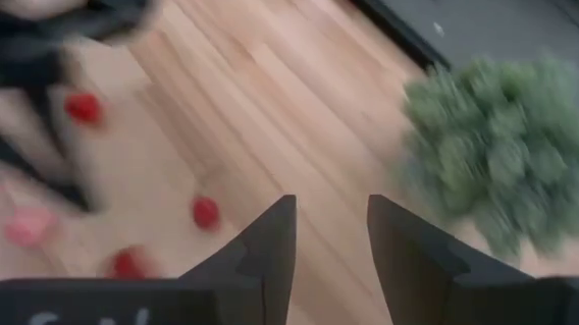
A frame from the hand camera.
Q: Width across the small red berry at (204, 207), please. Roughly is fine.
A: Around 19mm, I'd say.
